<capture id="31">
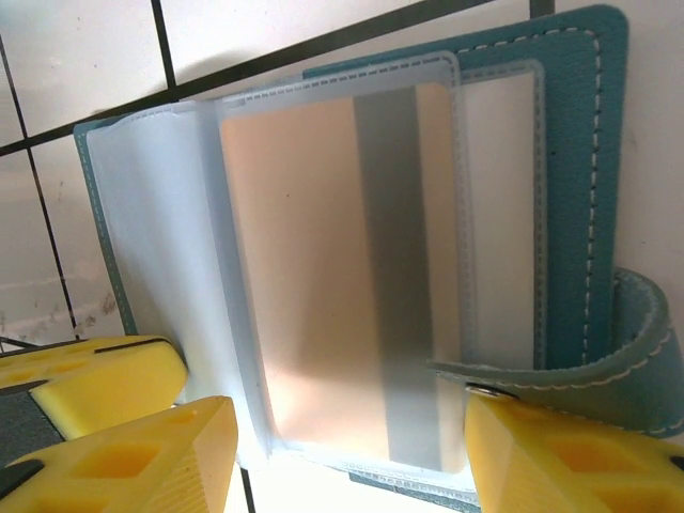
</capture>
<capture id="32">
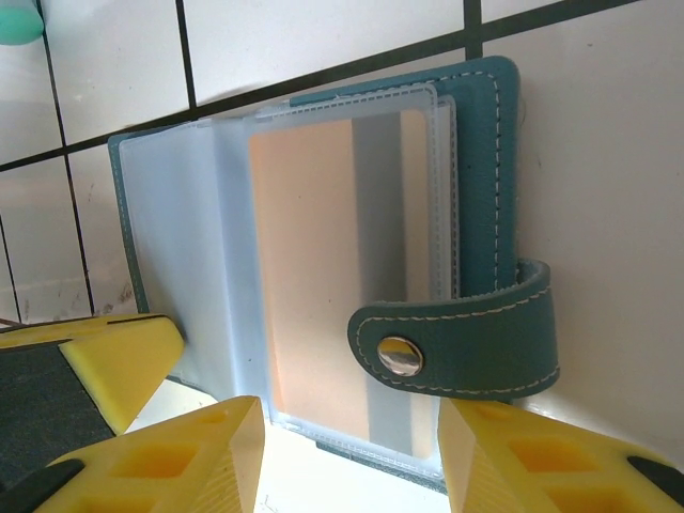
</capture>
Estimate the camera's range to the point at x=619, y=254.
3.4 inches or so.
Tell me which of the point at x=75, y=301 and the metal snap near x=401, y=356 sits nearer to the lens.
The metal snap near x=401, y=356 is the nearer one.
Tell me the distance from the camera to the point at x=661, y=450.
Maybe 3.5 inches.
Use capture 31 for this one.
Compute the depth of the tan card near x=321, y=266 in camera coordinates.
The depth is 3.7 inches.
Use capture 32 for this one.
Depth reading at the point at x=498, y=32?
3.6 inches from the camera.
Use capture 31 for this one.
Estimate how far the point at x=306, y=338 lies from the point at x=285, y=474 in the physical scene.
It's about 2.5 inches.
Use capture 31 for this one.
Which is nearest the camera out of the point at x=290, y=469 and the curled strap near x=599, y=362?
The closer one is the curled strap near x=599, y=362.
